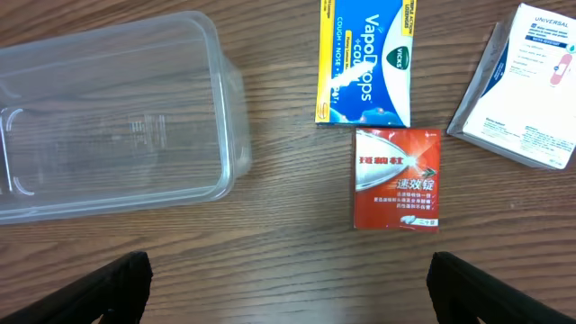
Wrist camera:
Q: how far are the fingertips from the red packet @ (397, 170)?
18.2 cm.
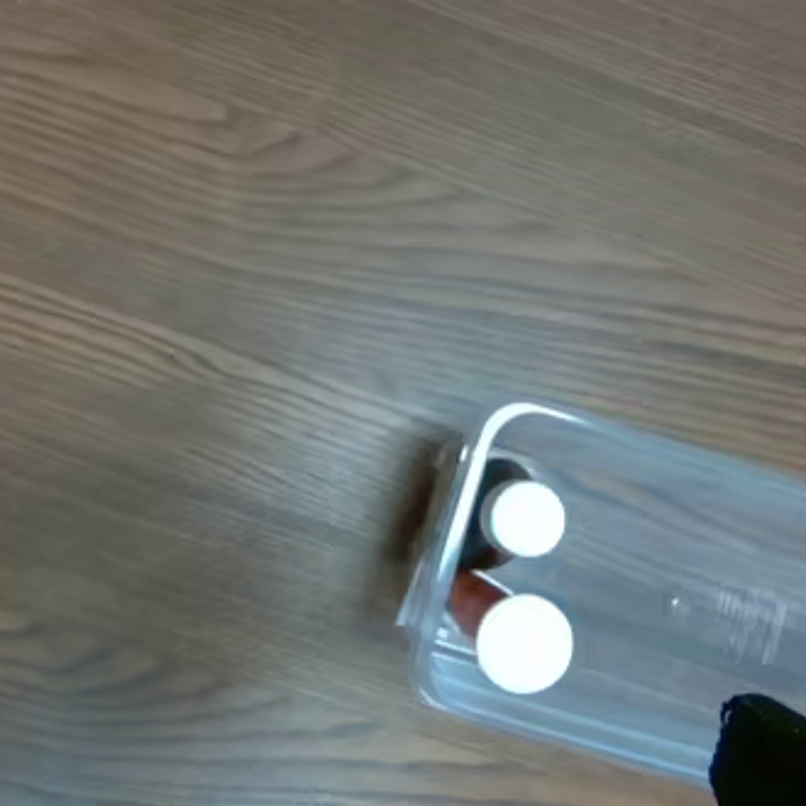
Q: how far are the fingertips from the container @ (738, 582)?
41.2 cm.
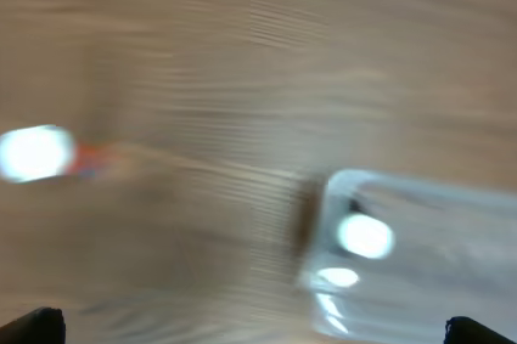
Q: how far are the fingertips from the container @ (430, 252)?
36.8 cm.
